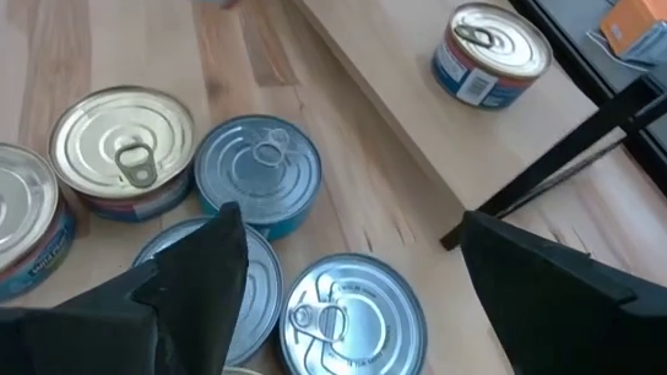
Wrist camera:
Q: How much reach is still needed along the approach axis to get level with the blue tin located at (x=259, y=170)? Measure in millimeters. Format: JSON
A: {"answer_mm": 152}
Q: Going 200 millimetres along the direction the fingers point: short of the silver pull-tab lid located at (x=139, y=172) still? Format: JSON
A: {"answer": false}
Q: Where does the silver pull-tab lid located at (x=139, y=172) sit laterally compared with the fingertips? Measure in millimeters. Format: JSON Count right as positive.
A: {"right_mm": -122}
